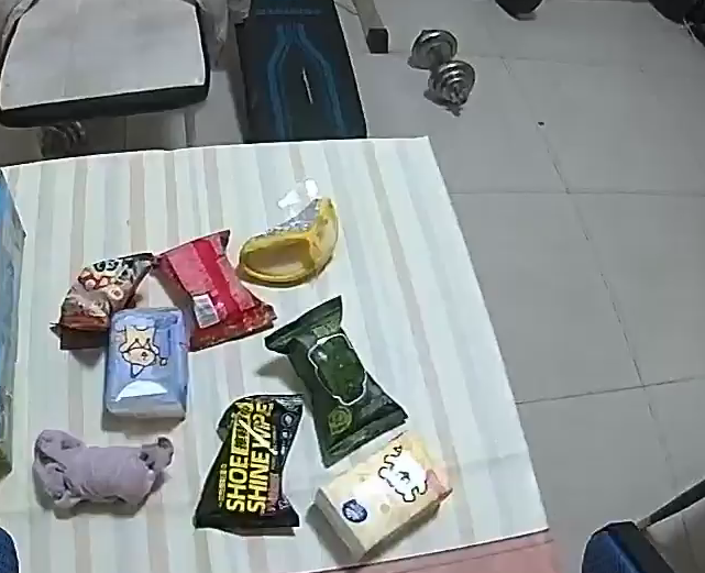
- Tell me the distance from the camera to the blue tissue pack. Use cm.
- Approximately 55.9 centimeters.
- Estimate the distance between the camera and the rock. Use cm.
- Rock not found.
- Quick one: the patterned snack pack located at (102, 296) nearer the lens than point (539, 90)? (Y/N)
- Y.
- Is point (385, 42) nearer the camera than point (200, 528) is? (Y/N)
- N.
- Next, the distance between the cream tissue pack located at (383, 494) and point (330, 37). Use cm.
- Approximately 149.7 centimeters.
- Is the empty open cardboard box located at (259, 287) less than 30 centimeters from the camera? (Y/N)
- Empty open cardboard box not found.
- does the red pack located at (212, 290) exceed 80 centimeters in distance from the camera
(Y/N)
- N.
